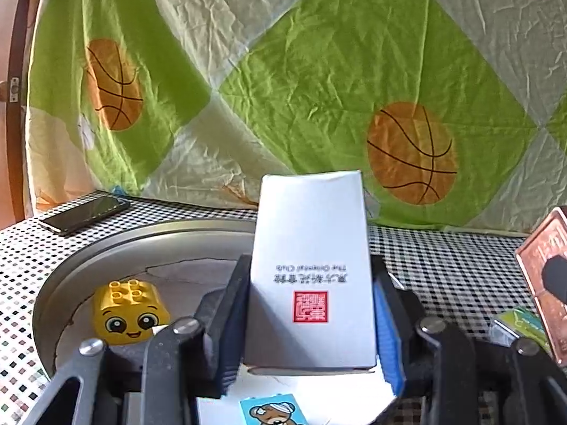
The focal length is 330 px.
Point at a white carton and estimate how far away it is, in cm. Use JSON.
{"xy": [311, 316], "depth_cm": 9.5}
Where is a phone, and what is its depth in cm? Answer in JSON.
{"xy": [83, 215], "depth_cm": 41.6}
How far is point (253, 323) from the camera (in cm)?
9.4
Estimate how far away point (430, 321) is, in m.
0.078
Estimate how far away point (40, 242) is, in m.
0.321
